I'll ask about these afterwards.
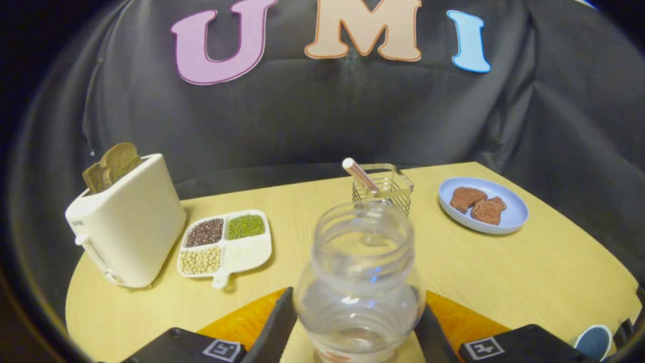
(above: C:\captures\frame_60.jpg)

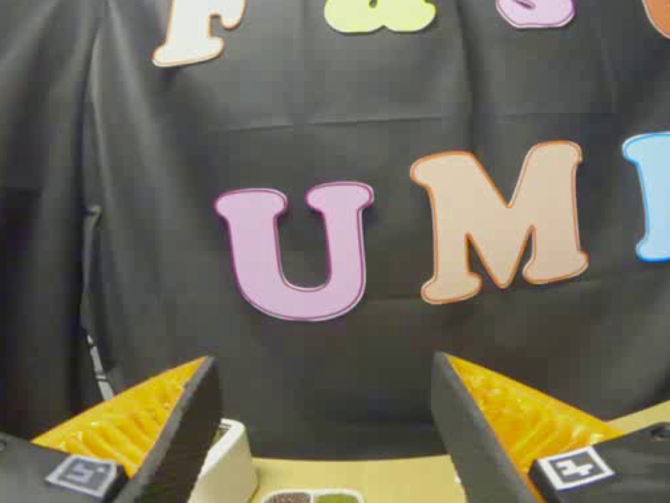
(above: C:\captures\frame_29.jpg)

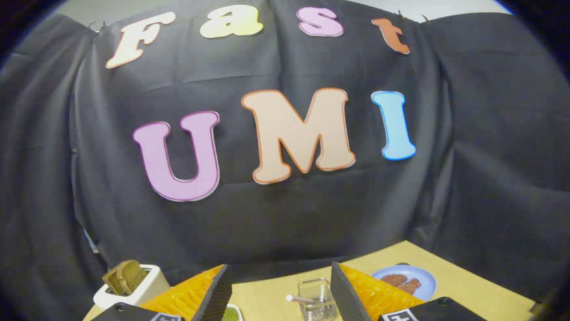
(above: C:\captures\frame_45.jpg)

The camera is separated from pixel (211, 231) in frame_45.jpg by 60.5 cm.
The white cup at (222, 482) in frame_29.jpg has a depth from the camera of 48.5 cm.
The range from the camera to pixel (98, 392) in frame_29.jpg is 74.8 cm.
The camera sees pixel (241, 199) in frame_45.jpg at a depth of 62.5 cm.
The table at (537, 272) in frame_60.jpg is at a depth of 23.9 cm.
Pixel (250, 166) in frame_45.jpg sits 62.8 cm from the camera.
